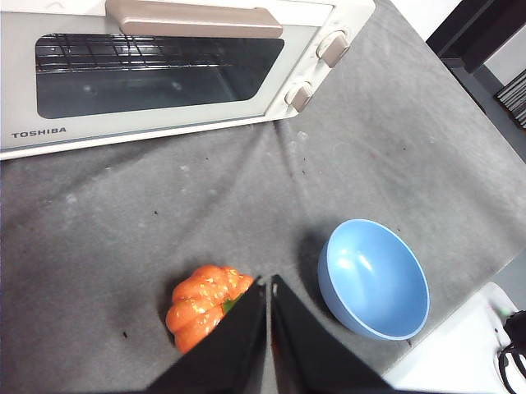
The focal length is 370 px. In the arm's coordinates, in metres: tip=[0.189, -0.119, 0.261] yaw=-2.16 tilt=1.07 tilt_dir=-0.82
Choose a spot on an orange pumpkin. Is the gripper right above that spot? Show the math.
Orange pumpkin: pixel (203, 297)
Going straight down, the gripper lands: below the image
Error right in the image ≈ 0.021 m
Error up in the image ≈ 0.080 m
Image right, in the arm's axes = (cos(yaw), sin(yaw)) = (cos(-2.16), sin(-2.16)) = (-0.556, -0.831)
Image up, in the arm's axes = (-sin(yaw), cos(yaw)) = (0.831, -0.556)
Move = error right * image right + error up * image up = 0.021 * (-0.556, -0.831) + 0.080 * (0.831, -0.556) = (0.055, -0.062) m
New position = tip + move = (0.189, -0.119) + (0.055, -0.062) = (0.244, -0.181) m
Distance to move = sqrt(0.055^2 + (-0.062)^2) = 0.083 m
Lined up (within 0.02 m)? 0.083 >= 0.02, so no
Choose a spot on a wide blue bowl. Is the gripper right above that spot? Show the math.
Wide blue bowl: pixel (373, 285)
Going straight down, the gripper lands: below the image
Error right in the image ≈ 0.242 m
Error up in the image ≈ 0.150 m
Image right, in the arm's axes = (cos(yaw), sin(yaw)) = (cos(-2.16), sin(-2.16)) = (-0.556, -0.831)
Image up, in the arm's axes = (-sin(yaw), cos(yaw)) = (0.831, -0.556)
Move = error right * image right + error up * image up = 0.242 * (-0.556, -0.831) + 0.150 * (0.831, -0.556) = (-0.010, -0.285) m
New position = tip + move = (0.189, -0.119) + (-0.010, -0.285) = (0.179, -0.404) m
Distance to move = sqrt((-0.010)^2 + (-0.285)^2) = 0.285 m
Lined up (within 0.02 m)? 0.285 >= 0.02, so no
